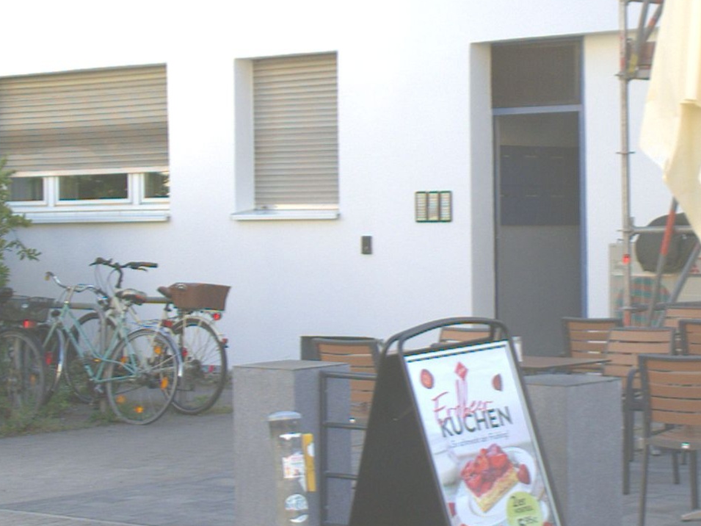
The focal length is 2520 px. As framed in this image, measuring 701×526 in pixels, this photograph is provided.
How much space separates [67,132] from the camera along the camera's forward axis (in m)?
24.1

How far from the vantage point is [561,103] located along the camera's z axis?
20220 mm

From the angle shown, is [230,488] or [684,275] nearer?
[230,488]

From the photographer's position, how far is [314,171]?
22.0 meters

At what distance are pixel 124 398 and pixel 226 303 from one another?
3.45 feet

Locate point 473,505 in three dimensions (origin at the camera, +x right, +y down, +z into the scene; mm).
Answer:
(490, 959, 10059)

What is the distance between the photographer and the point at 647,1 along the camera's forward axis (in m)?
19.3

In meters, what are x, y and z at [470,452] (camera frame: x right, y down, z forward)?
(0.49, 0.76, 10.18)

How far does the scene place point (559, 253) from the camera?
848 inches

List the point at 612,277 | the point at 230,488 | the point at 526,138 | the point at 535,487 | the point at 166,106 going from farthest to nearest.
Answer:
the point at 166,106
the point at 526,138
the point at 612,277
the point at 230,488
the point at 535,487

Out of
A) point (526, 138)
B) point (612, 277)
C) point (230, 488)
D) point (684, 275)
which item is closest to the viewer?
point (230, 488)

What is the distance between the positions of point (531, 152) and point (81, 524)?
29.8 feet

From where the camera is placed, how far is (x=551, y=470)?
10.4 meters

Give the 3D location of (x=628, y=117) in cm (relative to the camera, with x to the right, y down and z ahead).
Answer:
(217, -112, 1973)

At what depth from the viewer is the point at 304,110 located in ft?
72.1

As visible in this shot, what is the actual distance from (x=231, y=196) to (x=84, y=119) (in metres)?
2.32

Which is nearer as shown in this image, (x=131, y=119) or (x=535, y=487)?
(x=535, y=487)

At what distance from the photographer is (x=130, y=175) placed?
23.4 metres

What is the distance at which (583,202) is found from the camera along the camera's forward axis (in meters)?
21.7

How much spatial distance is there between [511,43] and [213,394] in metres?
3.88

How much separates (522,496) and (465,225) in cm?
1027

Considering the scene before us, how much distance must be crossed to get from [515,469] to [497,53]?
10352mm

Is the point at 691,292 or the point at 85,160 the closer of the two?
the point at 691,292
